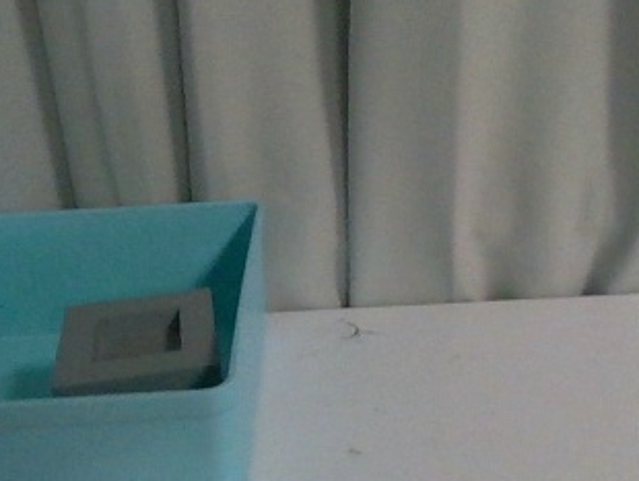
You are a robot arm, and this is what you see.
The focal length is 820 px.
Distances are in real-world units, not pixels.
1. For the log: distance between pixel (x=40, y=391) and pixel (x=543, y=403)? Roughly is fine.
The distance from pixel (x=40, y=391) to pixel (x=543, y=403) is 35cm.
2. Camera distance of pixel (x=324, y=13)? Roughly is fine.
Pixel (x=324, y=13) has a depth from the camera of 55cm.
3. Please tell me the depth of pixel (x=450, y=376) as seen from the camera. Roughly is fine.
The depth at pixel (x=450, y=376) is 57cm.
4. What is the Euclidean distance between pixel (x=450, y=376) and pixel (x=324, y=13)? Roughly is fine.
The estimated distance from pixel (x=324, y=13) to pixel (x=450, y=376) is 26cm.
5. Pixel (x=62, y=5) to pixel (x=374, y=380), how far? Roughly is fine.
The distance separating pixel (x=62, y=5) and pixel (x=374, y=380) is roughly 32cm.
